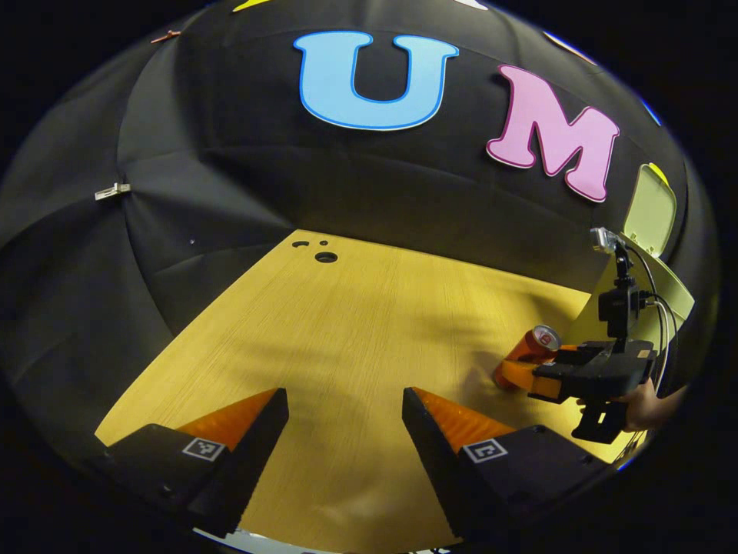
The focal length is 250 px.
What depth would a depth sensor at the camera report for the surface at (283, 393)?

5.6 inches

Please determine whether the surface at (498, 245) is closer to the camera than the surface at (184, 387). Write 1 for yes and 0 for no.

0

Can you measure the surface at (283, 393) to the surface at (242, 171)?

23.5 inches

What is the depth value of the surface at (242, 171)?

20.1 inches

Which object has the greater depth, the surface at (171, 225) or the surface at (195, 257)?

the surface at (195, 257)

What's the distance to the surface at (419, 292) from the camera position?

20.1 inches

